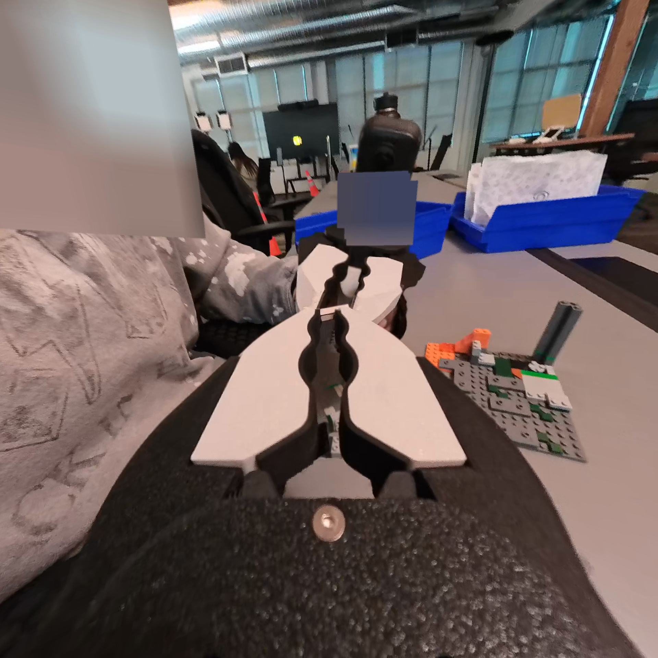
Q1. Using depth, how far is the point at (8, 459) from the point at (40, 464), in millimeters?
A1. 19 mm

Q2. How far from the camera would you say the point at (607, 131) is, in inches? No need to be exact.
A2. 152 in

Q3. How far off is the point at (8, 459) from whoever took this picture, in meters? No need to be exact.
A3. 0.16 m

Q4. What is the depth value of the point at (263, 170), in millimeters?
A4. 3847 mm

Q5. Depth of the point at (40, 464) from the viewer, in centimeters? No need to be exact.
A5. 17 cm

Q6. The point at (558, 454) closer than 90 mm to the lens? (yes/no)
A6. no

